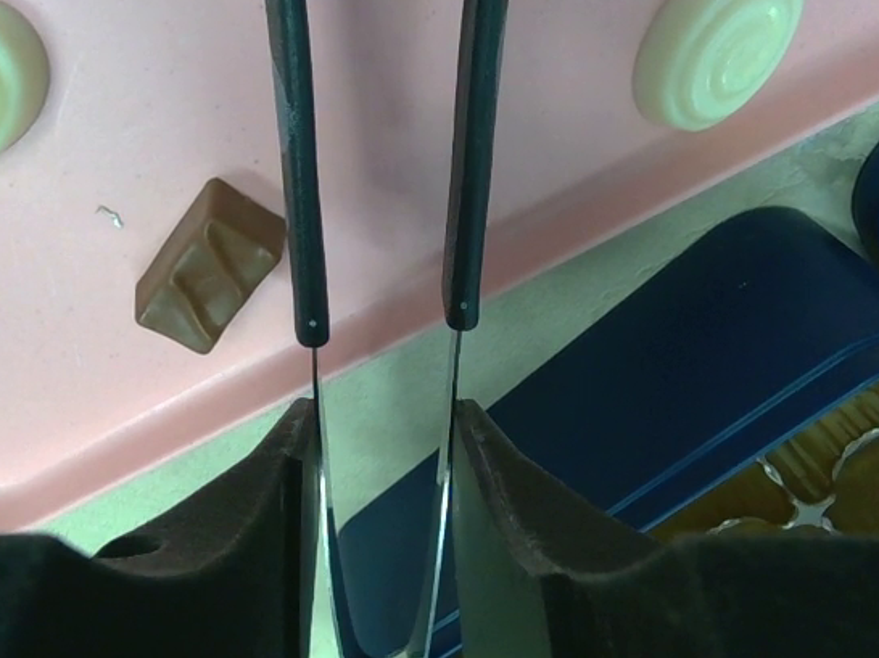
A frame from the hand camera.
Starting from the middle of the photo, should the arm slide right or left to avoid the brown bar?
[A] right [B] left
A
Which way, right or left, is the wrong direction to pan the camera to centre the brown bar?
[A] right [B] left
A
